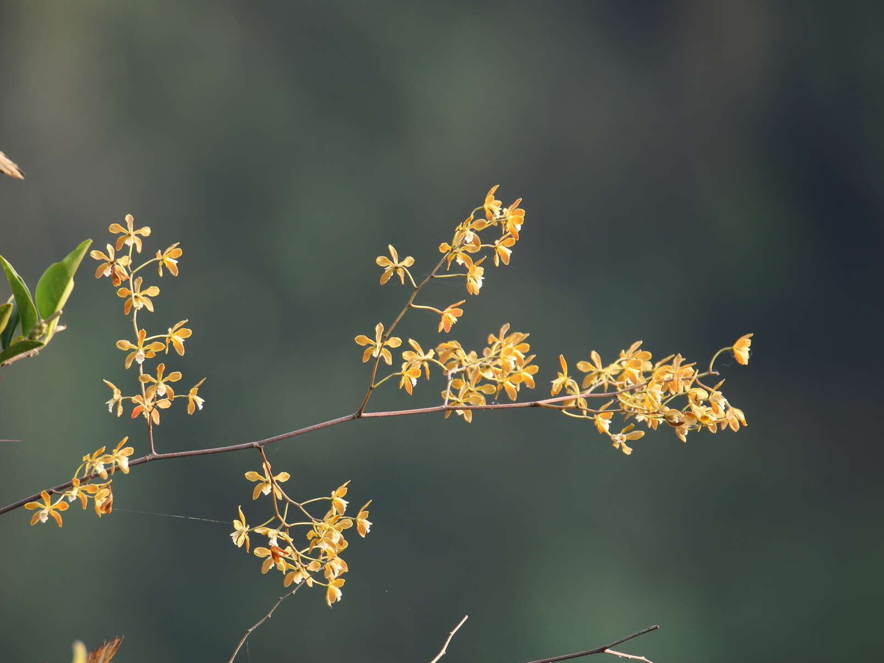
How wide do my fingers need to spread to hold the green leaf located at column 59, row 282 in cm? Reply in plain English.
1.5 cm or so.

Before I do anything, I need to know how wide the orchid flower cluster located at column 455, row 367 is. Measure in cm. Reply in plain English.
Just about 16.8 cm.

how long is the thing, the orchid flower cluster located at column 455, row 367
Measure in cm. Reply in plain English.
Best guess, 35.9 cm.

Tell me the distance between the camera and the green leaf located at column 59, row 282. Measure in cm. Reply in plain English.
Somewhere near 43.9 cm.

